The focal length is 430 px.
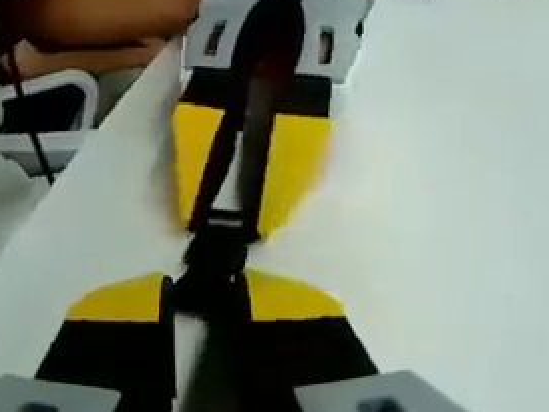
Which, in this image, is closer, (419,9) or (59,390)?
(59,390)

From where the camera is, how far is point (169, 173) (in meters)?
0.195

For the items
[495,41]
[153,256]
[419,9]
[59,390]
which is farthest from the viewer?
[419,9]

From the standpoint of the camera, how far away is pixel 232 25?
0.177 m

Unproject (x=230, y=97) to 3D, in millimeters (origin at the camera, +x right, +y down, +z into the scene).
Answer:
(-18, -44, 169)

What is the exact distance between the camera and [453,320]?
13.4 centimetres

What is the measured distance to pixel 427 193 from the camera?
186mm

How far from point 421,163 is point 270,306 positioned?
5.10 inches

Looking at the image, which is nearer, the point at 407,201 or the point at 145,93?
the point at 407,201

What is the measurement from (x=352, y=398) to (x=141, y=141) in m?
0.179

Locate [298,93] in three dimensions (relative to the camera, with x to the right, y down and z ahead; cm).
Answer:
(1.0, -4.6, 17.3)

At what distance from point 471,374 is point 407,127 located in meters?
0.149

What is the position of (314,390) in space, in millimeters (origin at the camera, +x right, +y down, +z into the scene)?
(9, 36, 77)

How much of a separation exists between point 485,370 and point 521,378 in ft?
0.045

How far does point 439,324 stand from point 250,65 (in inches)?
5.37

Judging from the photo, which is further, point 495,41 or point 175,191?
point 495,41

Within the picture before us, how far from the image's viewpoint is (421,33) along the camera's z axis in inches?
14.40

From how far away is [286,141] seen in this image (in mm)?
167

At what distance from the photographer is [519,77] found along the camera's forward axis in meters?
0.285

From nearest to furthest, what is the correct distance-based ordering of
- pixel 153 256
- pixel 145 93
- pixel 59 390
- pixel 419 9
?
pixel 59 390 < pixel 153 256 < pixel 145 93 < pixel 419 9

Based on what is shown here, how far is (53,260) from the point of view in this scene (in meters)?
0.146

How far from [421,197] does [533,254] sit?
5.8 cm

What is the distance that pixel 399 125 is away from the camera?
0.233 m
